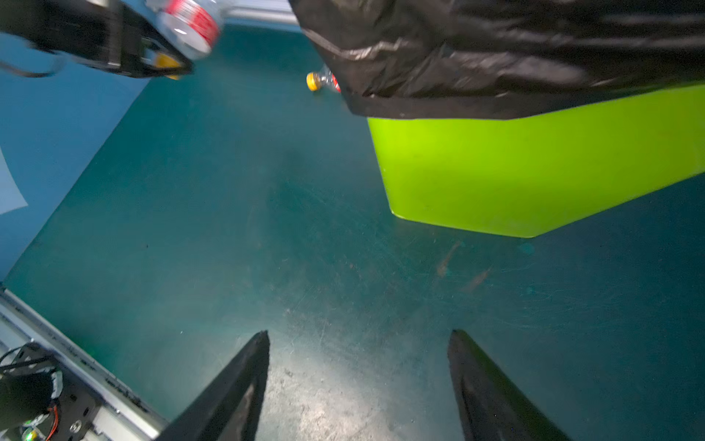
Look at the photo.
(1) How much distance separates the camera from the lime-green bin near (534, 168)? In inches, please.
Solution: 7.6 inches
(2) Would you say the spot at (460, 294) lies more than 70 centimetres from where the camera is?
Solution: No
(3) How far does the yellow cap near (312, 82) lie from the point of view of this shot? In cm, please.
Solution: 51.1 centimetres
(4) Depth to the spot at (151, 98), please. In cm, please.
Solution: 61.3 centimetres
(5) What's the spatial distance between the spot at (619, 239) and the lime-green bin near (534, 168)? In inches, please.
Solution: 10.7 inches
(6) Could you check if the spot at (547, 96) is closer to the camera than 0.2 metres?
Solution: Yes
